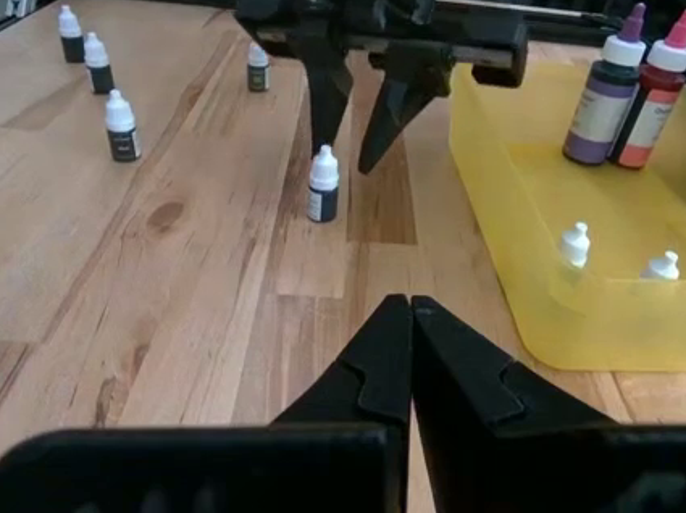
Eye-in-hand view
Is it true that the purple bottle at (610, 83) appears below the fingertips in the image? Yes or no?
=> no
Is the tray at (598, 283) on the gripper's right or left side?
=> right
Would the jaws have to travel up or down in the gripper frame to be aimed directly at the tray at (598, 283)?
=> down
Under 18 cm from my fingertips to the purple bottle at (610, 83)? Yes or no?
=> no
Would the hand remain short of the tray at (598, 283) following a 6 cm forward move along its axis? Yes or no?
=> yes
